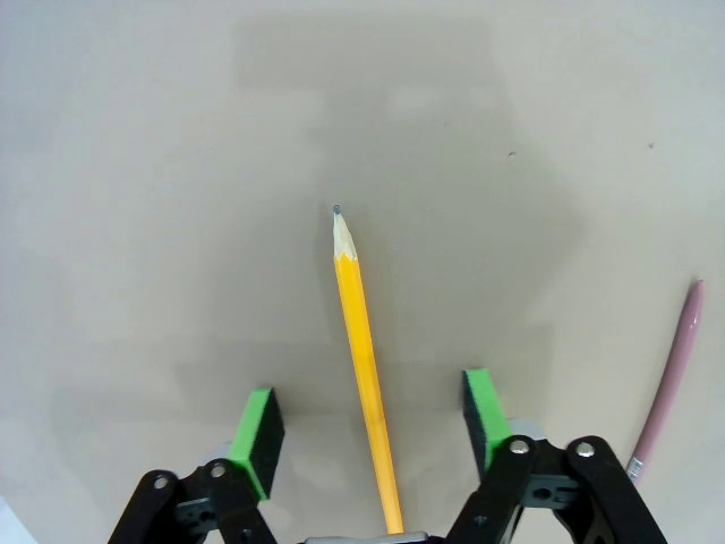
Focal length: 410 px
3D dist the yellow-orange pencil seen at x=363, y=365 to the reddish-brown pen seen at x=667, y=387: 144 mm
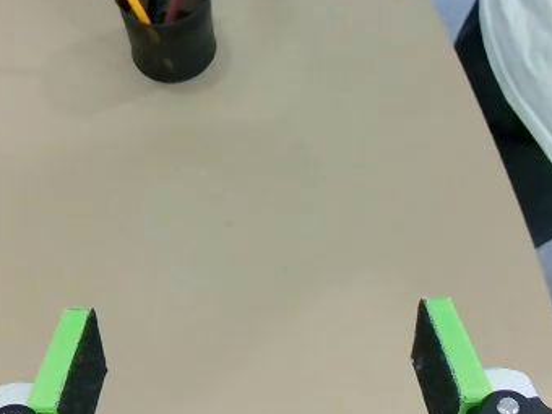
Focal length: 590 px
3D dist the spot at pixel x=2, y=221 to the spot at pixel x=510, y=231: 458 mm
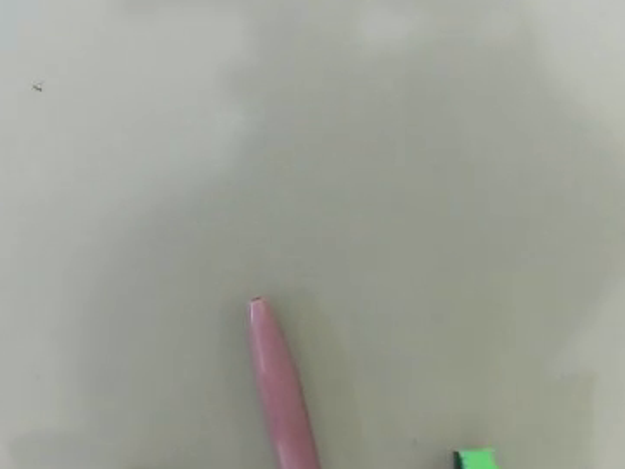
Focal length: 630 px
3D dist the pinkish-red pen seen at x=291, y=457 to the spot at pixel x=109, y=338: 51 mm
